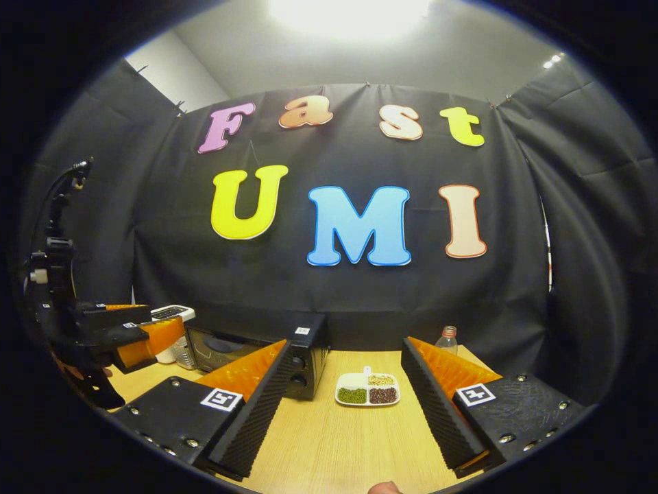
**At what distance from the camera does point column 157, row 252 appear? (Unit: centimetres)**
Roughly 79.9 centimetres from the viewpoint.

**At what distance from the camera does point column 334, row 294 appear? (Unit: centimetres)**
Roughly 68.4 centimetres from the viewpoint.

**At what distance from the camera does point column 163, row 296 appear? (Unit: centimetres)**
Roughly 77.6 centimetres from the viewpoint.

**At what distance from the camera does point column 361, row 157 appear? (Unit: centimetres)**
Roughly 72.0 centimetres from the viewpoint.

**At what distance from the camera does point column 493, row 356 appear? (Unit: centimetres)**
Roughly 55.6 centimetres from the viewpoint.

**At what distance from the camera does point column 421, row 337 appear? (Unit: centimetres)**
Roughly 63.0 centimetres from the viewpoint.

